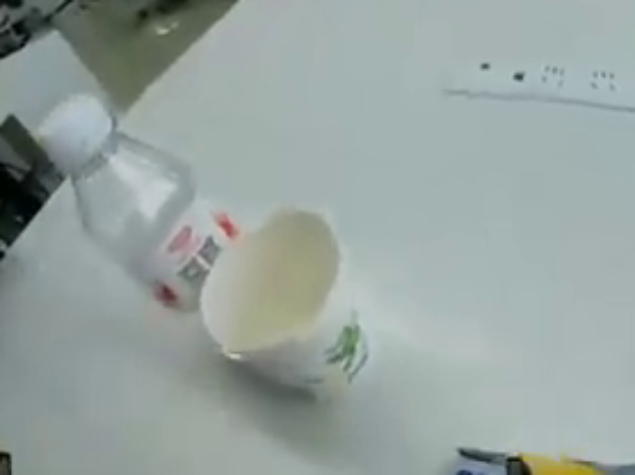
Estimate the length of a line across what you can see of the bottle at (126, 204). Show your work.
Physical size ~ 5.4 cm
Opposite edges: (95, 241), (170, 155)
Size in the image = sqrt((170 - 95)**2 + (241 - 155)**2) = 114 px
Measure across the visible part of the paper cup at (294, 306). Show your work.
Physical size ~ 6.3 cm
Opposite edges: (208, 330), (349, 291)
Size in the image = sqrt((349 - 208)**2 + (330 - 291)**2) = 146 px
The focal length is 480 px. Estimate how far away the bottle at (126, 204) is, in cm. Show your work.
Distance from the camera = focal length * physical size / size in the image = 480 * 5.4 / 114 = 22.7 cm
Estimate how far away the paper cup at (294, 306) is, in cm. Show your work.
Distance from the camera = focal length * physical size / size in the image = 480 * 6.3 / 146 = 20.7 cm
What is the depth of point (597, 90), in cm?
28.1
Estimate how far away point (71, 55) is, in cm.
186.6
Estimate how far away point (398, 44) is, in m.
0.437
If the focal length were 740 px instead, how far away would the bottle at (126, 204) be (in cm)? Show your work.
Distance from the camera = focal length * physical size / size in the image = 740 * 5.4 / 114 = 35.1 cm
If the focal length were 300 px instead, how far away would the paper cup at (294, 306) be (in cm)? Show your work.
Distance from the camera = focal length * physical size / size in the image = 300 * 6.3 / 146 = 12.9 cm
